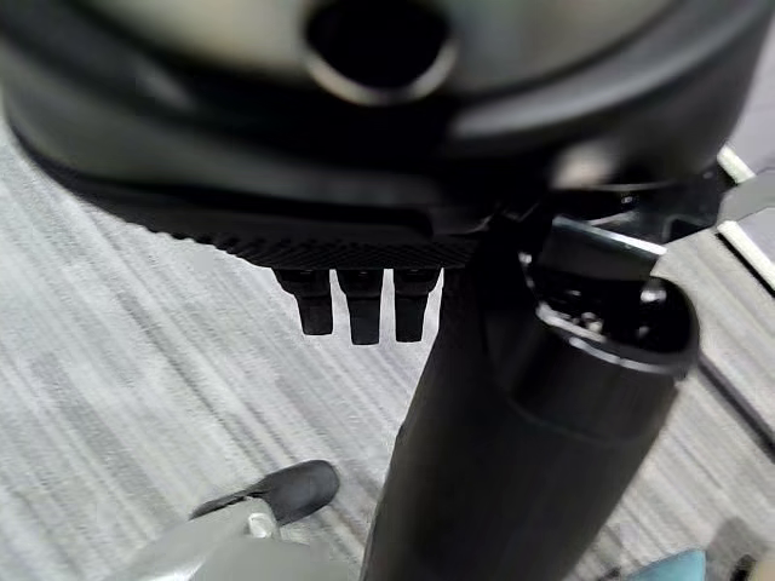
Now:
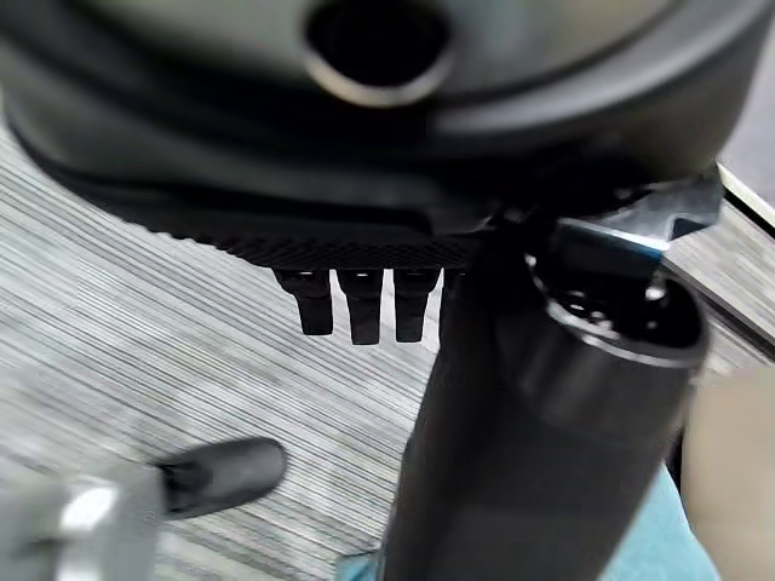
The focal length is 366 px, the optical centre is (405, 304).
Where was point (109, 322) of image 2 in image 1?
hidden
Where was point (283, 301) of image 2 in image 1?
hidden
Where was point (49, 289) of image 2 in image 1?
hidden
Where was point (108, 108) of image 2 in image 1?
on the gripper
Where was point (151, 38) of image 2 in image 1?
on the gripper
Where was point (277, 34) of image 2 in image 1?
on the gripper
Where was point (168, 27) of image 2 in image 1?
on the gripper
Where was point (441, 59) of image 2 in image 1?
on the gripper
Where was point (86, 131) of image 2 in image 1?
on the gripper
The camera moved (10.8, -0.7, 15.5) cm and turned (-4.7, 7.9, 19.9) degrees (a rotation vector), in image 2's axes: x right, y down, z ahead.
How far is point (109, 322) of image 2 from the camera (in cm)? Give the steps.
In image 1: hidden, so can't triangulate
Depth ≈ 48.4 cm
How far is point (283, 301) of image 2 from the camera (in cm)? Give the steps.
In image 1: hidden, so can't triangulate
Depth ≈ 55.9 cm
